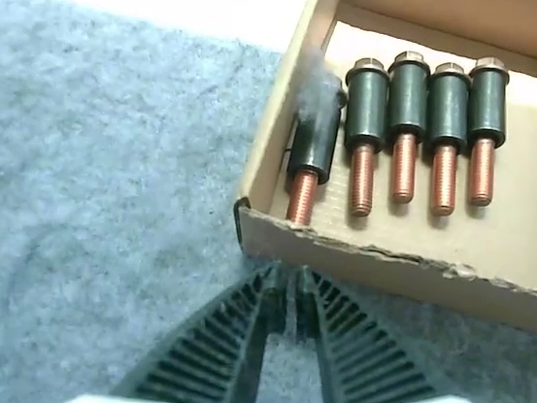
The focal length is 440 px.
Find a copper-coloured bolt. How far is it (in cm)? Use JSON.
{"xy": [402, 168], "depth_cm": 18.6}
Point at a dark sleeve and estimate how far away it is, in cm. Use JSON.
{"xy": [410, 95], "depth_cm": 19.5}
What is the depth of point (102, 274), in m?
0.161
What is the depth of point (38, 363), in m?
0.145
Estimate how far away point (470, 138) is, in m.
0.201
